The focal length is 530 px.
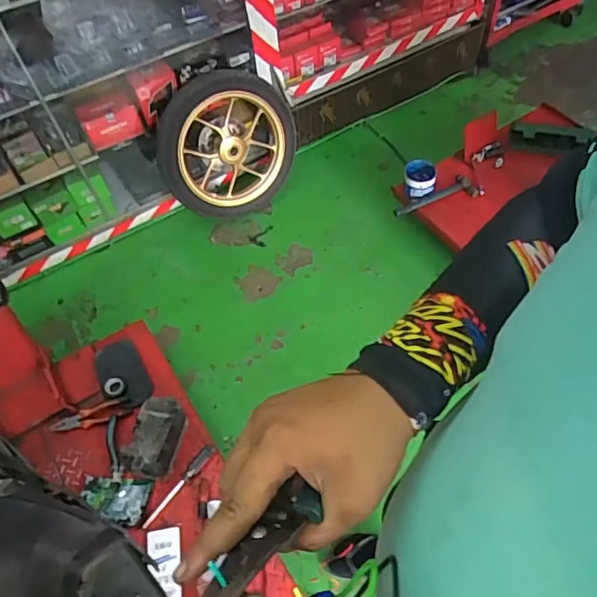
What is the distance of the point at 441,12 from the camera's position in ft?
6.83

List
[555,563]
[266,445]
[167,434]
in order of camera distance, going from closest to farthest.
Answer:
[555,563] → [266,445] → [167,434]

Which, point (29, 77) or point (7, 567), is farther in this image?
point (29, 77)

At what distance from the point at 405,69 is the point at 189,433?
65.33 inches

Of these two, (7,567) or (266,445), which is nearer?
(266,445)

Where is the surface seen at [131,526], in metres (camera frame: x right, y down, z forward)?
(-0.380, 0.524, 1.221)

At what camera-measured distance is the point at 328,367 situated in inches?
66.60

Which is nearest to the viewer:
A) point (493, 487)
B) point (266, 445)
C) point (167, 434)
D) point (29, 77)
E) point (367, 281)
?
point (493, 487)

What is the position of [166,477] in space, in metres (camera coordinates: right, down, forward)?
(-0.316, 0.434, 1.281)

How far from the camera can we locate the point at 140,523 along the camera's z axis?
1.22 m

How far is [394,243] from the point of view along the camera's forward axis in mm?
1877

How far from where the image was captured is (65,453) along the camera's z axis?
4.462 ft

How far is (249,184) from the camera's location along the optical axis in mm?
1946

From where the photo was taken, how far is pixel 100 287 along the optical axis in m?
1.84

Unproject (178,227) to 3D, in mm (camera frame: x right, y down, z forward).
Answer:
(-423, -252, 1905)

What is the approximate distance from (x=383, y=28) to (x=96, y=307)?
145.3cm

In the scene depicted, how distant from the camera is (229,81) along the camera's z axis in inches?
67.46

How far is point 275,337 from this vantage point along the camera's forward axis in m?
1.64

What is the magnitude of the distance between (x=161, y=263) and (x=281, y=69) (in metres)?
0.80

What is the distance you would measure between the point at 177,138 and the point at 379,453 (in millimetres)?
1650

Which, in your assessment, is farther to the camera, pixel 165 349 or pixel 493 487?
pixel 165 349

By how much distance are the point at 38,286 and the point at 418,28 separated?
171.4 centimetres

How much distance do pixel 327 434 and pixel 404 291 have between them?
4.947ft
